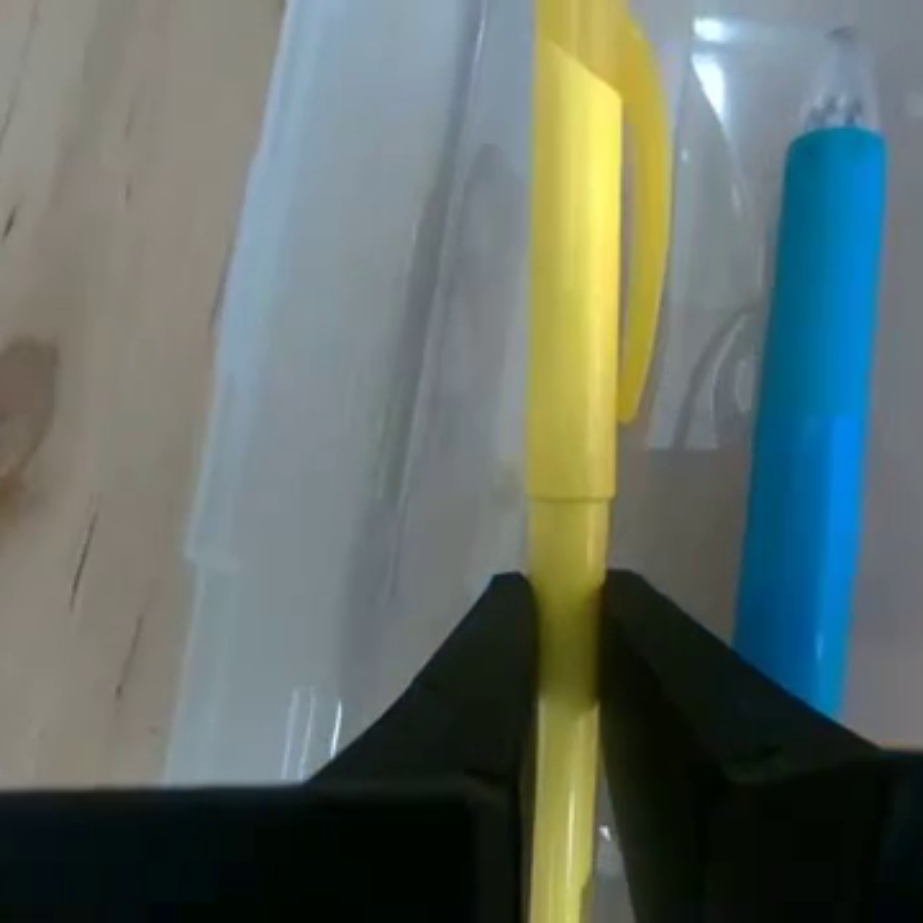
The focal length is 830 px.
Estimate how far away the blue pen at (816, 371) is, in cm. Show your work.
Real size: about 1.3 cm
Edge pixels: (759, 365), (869, 377)
Apparent size = sqrt((869 - 759)^2 + (377 - 365)^2) = 111 px
Depth = focal length * real size / apparent size = 830 * 1.3 / 111 = 9.7 cm
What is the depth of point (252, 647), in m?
0.130
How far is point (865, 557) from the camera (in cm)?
11.7
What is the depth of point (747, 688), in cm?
7.0
